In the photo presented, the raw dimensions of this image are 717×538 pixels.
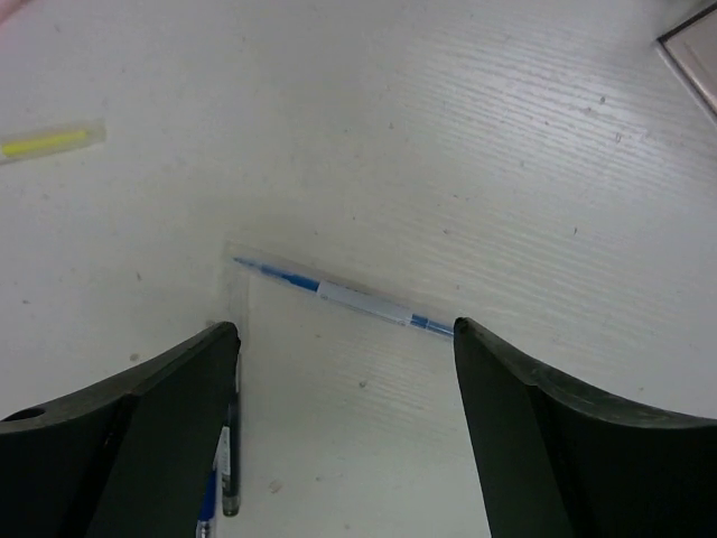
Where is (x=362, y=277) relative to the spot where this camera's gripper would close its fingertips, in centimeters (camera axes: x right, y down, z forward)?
(0.6, -1.7, 7.4)

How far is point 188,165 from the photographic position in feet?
0.730

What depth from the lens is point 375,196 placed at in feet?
0.706

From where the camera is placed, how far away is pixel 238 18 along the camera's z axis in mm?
207

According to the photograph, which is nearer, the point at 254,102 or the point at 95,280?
the point at 254,102

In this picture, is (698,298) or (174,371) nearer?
(174,371)

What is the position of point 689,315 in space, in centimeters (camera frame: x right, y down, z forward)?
(15.7, 2.1, 20.9)

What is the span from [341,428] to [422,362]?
0.059 meters

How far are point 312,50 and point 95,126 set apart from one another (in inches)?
4.63

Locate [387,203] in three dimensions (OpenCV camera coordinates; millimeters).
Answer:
(13, -33, 215)

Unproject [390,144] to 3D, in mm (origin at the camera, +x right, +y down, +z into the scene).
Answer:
(14, -61, 210)

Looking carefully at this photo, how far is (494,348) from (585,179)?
13.1 cm

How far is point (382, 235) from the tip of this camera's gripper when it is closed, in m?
0.080

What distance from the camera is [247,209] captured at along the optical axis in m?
0.223

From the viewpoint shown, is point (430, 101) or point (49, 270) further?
point (49, 270)

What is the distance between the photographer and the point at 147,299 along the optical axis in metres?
0.239

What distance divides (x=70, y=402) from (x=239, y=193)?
155mm

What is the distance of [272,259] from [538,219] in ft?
0.431

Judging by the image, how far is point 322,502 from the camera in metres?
0.250

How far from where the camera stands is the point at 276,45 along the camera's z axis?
0.681 feet

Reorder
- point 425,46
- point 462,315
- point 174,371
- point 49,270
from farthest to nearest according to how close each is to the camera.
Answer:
point 49,270, point 462,315, point 425,46, point 174,371

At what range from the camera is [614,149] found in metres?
0.200

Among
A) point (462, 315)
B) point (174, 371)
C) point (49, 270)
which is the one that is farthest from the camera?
point (49, 270)

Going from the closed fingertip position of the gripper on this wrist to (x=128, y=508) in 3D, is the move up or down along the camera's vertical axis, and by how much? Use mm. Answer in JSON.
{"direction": "down", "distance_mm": 24}

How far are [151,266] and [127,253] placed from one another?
1.5 cm

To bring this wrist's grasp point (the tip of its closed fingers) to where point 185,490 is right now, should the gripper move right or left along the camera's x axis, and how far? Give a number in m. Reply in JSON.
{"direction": "left", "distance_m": 0.036}

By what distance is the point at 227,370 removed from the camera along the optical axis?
13.8 centimetres
